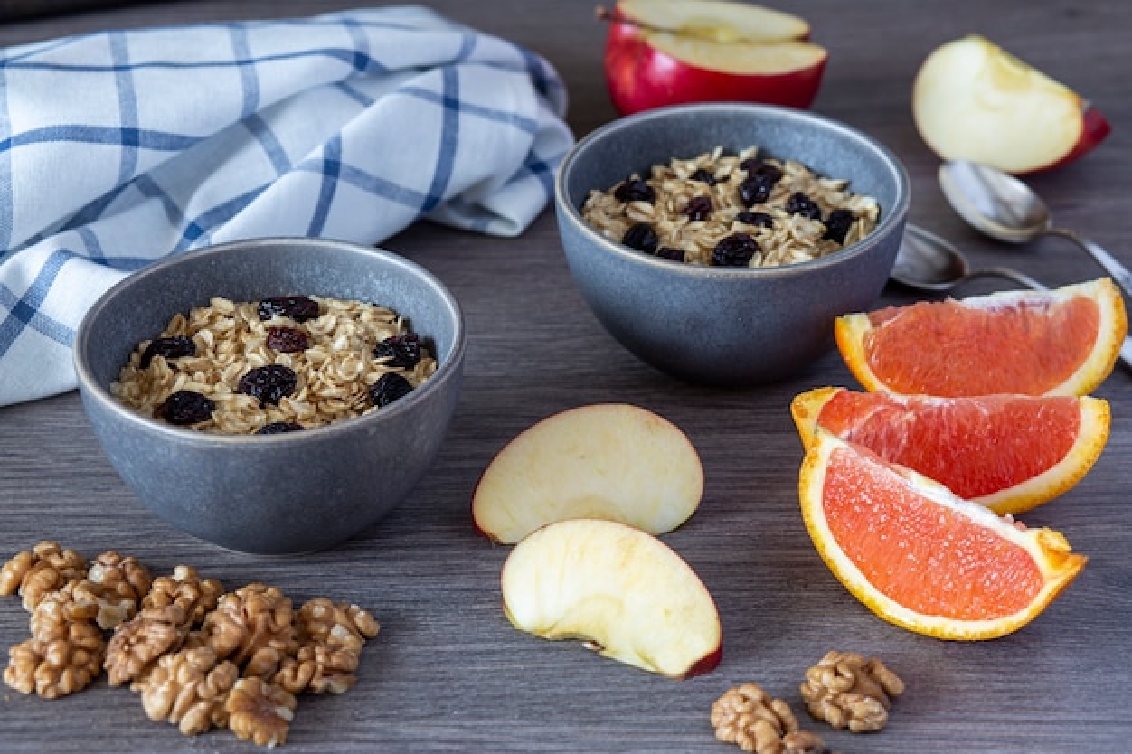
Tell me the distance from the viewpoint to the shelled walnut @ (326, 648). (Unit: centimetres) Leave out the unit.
65.0
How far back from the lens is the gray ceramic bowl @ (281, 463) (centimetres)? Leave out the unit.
65.1
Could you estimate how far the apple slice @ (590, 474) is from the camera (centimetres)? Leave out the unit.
71.2
